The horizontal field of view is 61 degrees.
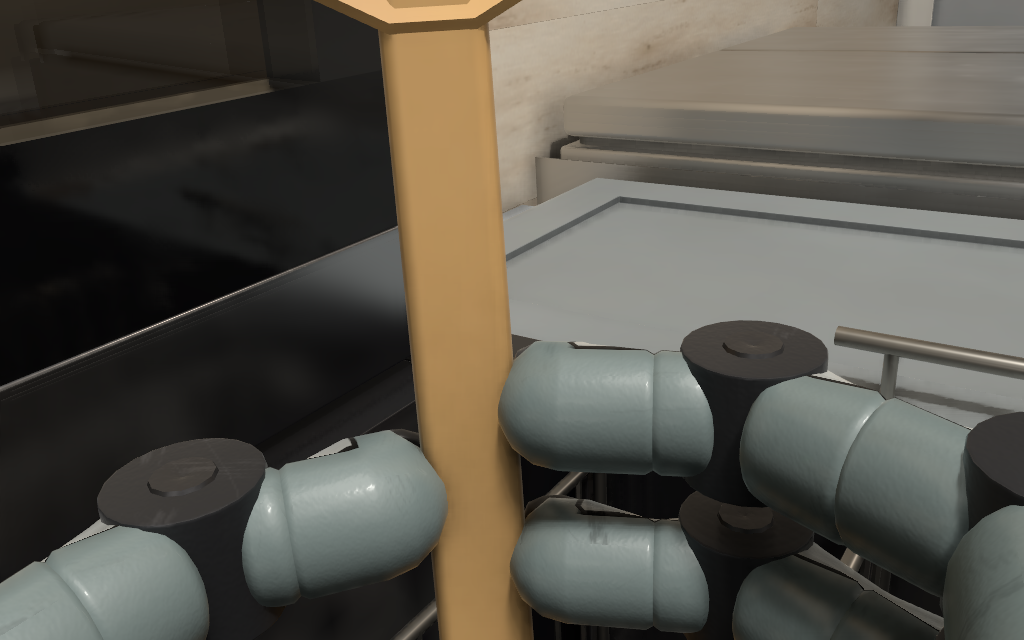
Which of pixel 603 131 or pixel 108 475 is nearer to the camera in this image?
pixel 108 475

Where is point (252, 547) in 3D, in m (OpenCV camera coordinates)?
(-0.029, 0.025, 0.096)

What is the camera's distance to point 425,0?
8.5cm

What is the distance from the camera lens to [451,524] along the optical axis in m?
0.11

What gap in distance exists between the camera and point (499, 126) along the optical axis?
1.08 meters

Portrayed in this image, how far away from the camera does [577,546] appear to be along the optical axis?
107 mm

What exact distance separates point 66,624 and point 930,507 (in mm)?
79

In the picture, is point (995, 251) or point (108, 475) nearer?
point (108, 475)

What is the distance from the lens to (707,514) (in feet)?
0.36

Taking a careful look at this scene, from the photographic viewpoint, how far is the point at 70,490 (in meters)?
0.39

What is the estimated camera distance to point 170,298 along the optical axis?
409mm

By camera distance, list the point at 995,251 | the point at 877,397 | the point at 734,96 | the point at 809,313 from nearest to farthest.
the point at 877,397 → the point at 809,313 → the point at 995,251 → the point at 734,96

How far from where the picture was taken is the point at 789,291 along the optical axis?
2.338 ft

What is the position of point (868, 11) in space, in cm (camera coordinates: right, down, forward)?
(97.9, -84.8, 240.5)

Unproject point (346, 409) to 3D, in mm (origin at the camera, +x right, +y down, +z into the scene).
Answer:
(-99, 54, 526)

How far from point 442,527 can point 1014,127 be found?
0.91m

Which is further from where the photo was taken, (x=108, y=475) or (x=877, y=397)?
(x=108, y=475)

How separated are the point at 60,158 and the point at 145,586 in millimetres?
316

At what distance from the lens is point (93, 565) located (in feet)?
0.28

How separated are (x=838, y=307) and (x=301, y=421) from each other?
415 millimetres

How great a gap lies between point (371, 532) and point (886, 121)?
92.6 cm

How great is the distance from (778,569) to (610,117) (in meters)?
1.02

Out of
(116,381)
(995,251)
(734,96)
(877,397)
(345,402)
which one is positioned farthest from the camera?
(734,96)
